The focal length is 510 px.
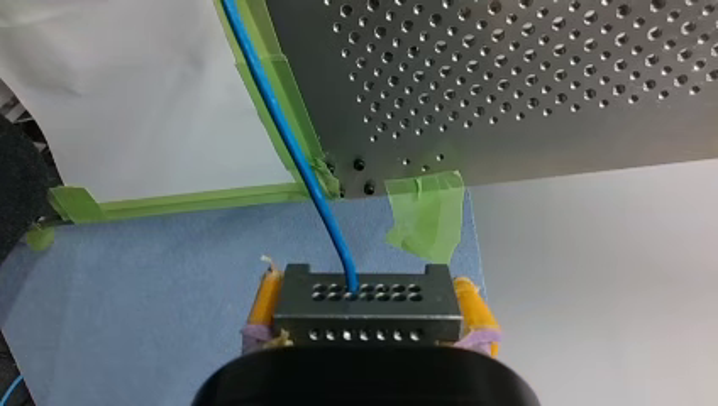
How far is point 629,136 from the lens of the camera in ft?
1.324

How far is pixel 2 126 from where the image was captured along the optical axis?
1.651ft

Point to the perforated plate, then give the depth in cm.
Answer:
(508, 76), 38.1 cm

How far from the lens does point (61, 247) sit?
0.656 m

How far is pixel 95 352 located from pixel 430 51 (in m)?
0.616

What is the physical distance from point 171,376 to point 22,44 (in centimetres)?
45.7

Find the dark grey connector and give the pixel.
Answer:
(368,303)

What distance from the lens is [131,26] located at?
15.97 inches

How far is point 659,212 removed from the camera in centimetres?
64.4

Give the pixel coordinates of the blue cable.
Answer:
[288, 141]

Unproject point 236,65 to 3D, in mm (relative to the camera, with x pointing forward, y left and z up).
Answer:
(408, 100, 122)

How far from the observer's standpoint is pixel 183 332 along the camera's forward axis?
69.0 cm

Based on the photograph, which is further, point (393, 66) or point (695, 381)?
point (695, 381)

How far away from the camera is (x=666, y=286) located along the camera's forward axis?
68.1 centimetres

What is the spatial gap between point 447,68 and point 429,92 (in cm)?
2.3

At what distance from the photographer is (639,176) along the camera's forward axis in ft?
2.059

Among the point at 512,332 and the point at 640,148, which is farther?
the point at 512,332

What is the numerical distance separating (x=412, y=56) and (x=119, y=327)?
551 millimetres

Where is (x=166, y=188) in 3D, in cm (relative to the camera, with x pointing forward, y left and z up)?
(53.5, 20.3, 3.0)

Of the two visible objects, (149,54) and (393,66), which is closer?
(393,66)
